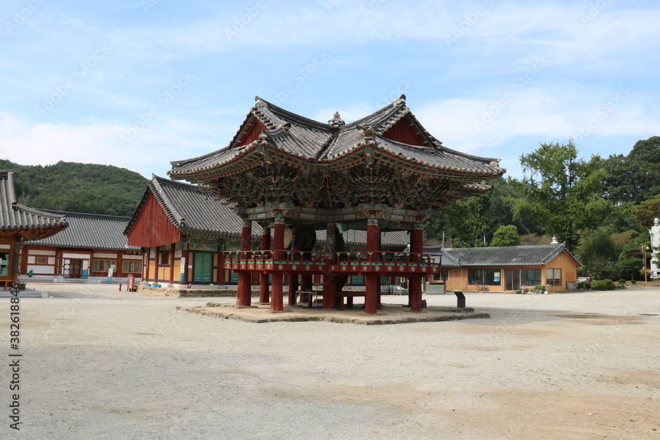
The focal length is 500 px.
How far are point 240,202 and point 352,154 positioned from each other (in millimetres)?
5847

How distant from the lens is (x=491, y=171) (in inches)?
676

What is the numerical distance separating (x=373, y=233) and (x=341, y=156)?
9.30 ft

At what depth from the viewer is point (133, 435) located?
472 cm

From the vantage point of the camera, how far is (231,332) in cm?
1252

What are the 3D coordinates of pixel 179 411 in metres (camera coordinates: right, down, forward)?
(-1.69, 2.14, 5.54)

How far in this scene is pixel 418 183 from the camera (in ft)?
57.0

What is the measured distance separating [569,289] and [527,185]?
38.7 ft

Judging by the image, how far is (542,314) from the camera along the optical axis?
19922 mm

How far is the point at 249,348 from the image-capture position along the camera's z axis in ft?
33.1

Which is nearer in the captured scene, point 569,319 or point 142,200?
point 569,319

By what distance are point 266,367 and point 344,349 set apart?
2.35 m

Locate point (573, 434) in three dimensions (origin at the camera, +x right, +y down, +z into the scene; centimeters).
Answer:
(244, 215, 497)

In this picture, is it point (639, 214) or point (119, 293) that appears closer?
point (119, 293)

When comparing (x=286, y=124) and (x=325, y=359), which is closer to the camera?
(x=325, y=359)

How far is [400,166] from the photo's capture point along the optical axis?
15.7m

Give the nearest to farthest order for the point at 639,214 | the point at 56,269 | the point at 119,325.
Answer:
the point at 119,325
the point at 56,269
the point at 639,214

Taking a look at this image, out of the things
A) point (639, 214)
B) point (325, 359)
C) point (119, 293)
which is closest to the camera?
point (325, 359)

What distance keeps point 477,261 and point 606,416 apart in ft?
148

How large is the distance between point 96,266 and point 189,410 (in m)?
49.5

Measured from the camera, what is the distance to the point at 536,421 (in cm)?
541

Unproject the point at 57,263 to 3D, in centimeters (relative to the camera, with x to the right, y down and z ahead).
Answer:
(-2607, 417, 4750)

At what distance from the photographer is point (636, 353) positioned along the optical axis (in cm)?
1011
